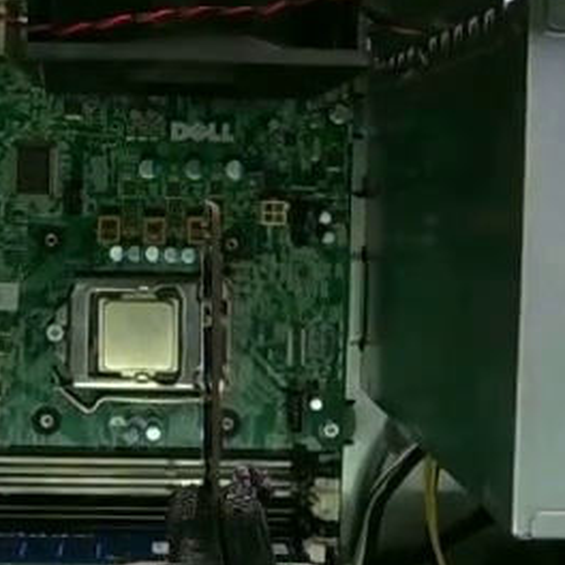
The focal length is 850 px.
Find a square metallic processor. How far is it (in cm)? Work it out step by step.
Location: (138, 326)
Opposite edges: (97, 334), (178, 334)
Size in the image = 178 - 97 = 81 px
Real size: about 3.3 cm
Depth = focal length * real size / size in the image = 850 * 3.3 / 81 = 34.6 cm
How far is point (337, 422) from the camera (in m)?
0.357
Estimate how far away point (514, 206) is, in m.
0.220
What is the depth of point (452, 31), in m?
0.264
